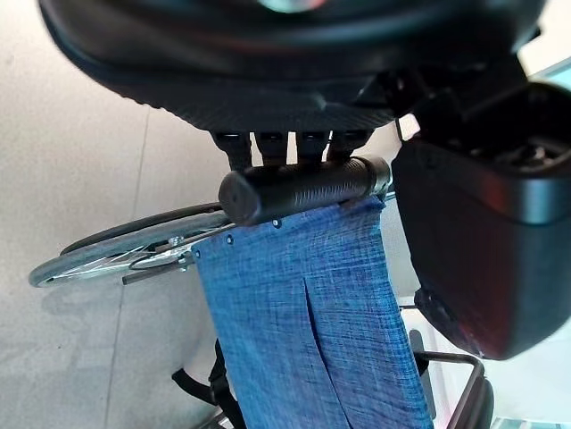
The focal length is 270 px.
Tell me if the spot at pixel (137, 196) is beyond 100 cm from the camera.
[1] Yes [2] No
[2] No
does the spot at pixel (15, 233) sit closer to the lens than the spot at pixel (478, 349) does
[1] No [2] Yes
[1] No
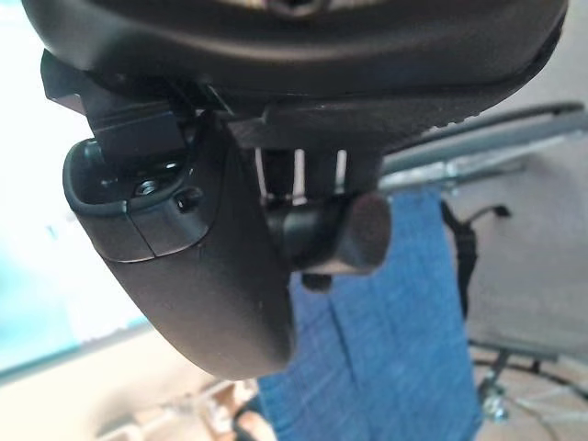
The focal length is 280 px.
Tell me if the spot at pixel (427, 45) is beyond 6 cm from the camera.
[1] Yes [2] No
[2] No
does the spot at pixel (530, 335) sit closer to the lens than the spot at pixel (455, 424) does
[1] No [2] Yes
[1] No
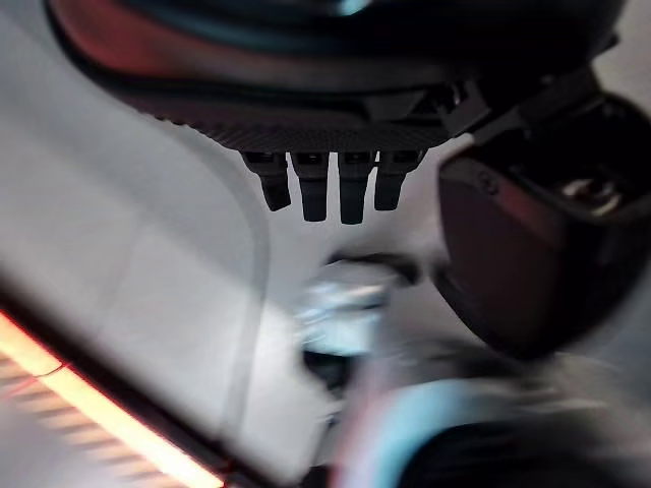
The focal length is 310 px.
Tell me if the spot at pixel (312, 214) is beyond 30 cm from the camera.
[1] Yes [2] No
[2] No
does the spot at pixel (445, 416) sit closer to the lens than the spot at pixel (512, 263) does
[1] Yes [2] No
[2] No
